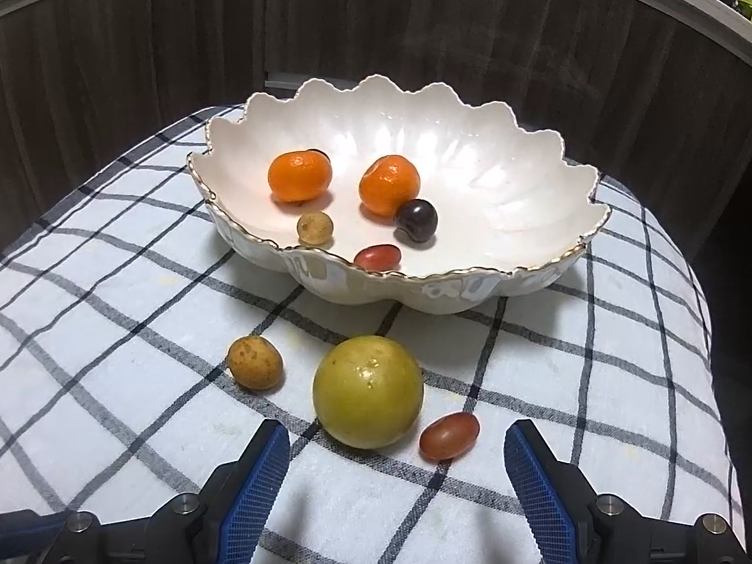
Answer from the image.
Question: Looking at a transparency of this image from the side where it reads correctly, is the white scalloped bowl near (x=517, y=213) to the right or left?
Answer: Right.

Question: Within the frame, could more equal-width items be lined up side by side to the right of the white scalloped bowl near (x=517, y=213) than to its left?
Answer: No.

